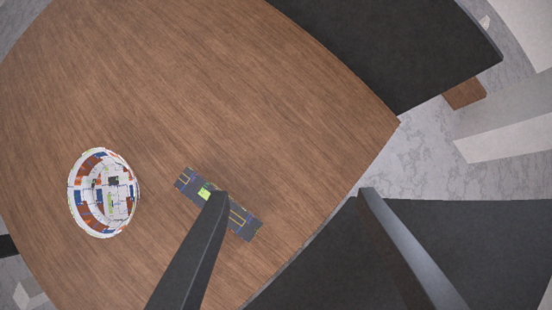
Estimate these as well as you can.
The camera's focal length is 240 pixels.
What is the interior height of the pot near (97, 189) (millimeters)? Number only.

71

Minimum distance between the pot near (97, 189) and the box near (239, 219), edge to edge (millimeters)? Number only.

74

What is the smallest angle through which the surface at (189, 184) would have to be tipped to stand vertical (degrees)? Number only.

90

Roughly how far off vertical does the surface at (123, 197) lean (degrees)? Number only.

90

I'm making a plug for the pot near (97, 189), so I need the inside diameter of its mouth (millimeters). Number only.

173

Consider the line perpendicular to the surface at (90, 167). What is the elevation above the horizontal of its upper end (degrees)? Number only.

21

